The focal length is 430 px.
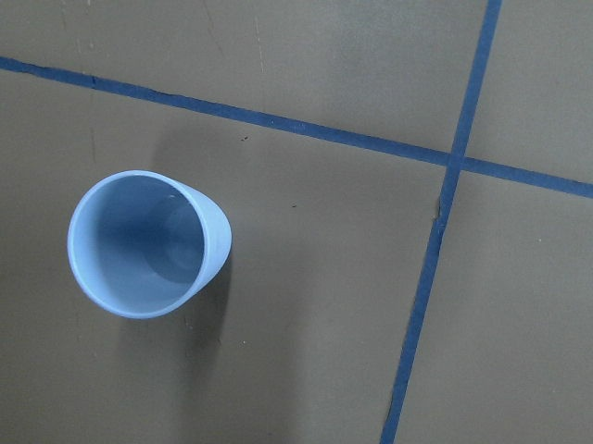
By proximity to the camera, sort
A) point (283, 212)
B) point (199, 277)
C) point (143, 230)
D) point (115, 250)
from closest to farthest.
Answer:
point (199, 277) < point (115, 250) < point (143, 230) < point (283, 212)

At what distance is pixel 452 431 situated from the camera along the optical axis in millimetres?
316

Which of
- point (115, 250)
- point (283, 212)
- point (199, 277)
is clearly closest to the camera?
point (199, 277)

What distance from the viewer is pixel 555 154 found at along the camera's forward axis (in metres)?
0.310

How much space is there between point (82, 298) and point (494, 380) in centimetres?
31.9

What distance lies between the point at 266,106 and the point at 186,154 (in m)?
0.072

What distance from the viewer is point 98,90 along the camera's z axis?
13.24 inches

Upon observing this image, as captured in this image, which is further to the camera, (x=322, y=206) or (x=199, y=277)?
(x=322, y=206)

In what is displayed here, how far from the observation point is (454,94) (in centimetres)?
31.5

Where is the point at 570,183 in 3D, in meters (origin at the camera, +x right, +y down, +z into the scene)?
(0.197, -0.027, 0.309)

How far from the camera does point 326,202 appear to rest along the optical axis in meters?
0.323

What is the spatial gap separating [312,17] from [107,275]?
23.4 cm

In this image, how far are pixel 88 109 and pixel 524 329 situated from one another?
37.1cm

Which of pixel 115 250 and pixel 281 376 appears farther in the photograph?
pixel 281 376

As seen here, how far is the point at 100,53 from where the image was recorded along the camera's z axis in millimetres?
336

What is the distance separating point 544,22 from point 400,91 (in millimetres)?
114

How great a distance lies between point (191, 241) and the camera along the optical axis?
0.325 metres

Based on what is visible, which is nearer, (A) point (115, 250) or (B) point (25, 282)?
(A) point (115, 250)

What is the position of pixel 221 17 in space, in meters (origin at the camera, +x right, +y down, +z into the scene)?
(-0.058, -0.157, 0.329)

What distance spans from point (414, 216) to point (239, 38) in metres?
0.190

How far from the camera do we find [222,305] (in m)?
0.329

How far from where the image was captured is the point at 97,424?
0.336 metres

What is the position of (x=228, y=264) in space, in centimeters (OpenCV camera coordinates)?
(-5.3, 3.4, 32.9)
